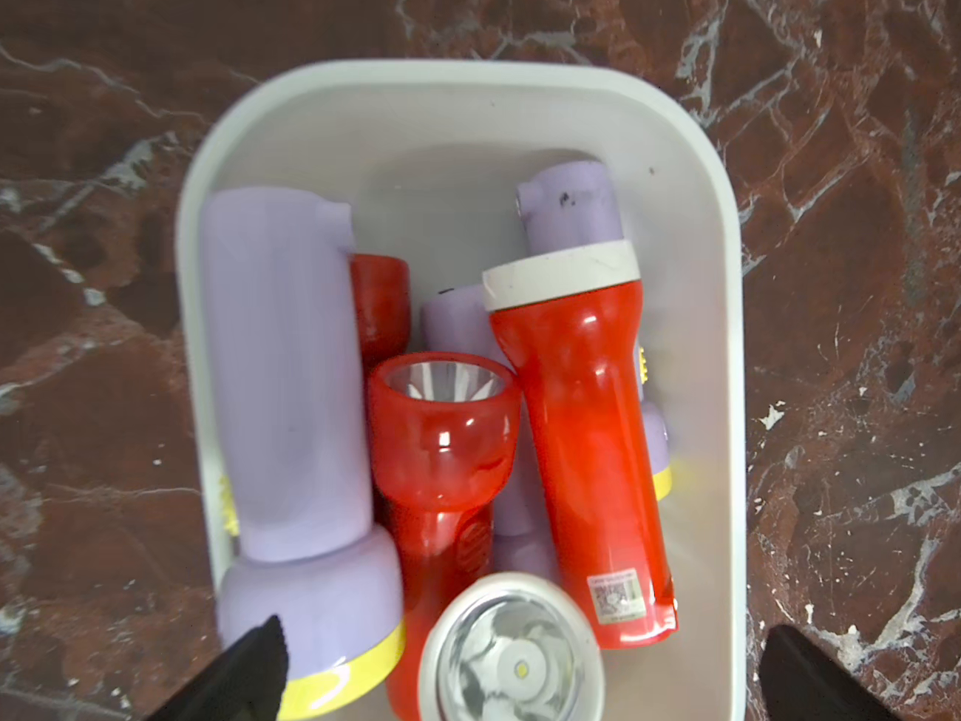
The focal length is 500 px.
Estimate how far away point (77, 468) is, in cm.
19.0
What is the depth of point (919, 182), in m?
0.25
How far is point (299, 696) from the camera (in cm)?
11.9
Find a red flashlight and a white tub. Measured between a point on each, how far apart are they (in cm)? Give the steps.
Red flashlight: at (561, 299), depth ≈ 13.5 cm
White tub: at (414, 139), depth ≈ 17.0 cm
Difference across the image ≈ 7.3 cm
Depth difference = 17.0 - 13.5 = 3.5 cm
Straight-line distance = √(difference across the image² + depth difference²) = √(7.3² + 3.5²) = 8.1 cm
